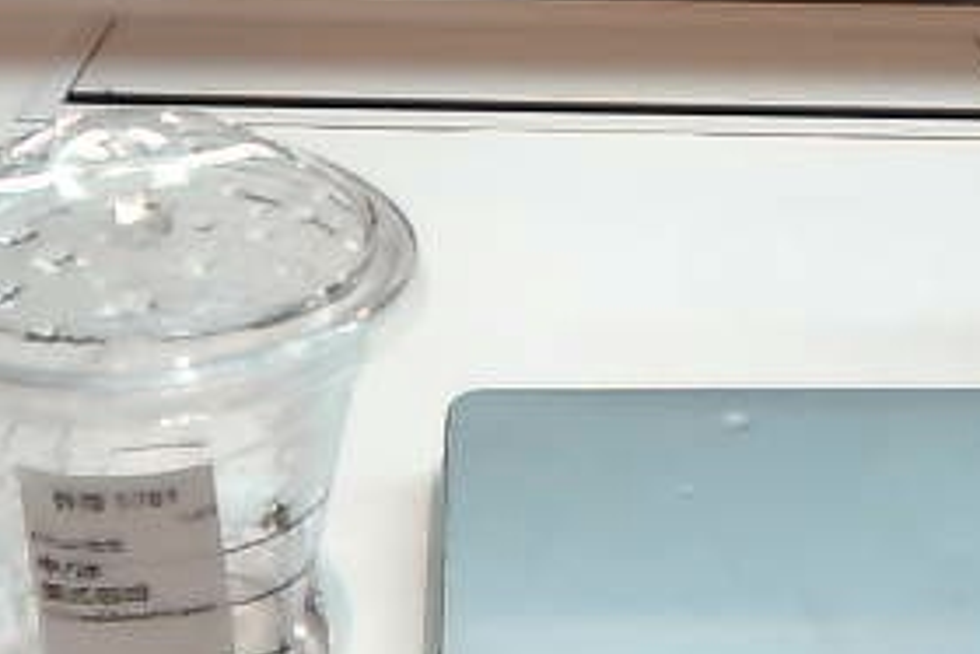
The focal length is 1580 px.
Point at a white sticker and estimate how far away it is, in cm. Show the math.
Location: (124, 550)
Opposite edges: (42, 624), (225, 599)
Size in pixels = √((225 - 42)² + (624 - 599)²) = 185 px
Actual size ≈ 3.2 cm
Distance = focal length · actual size / size in pixels = 1580 · 3.2 / 185 = 27.3 cm
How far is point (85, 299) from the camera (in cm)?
26.3
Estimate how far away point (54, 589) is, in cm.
27.1
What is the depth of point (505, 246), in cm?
51.4
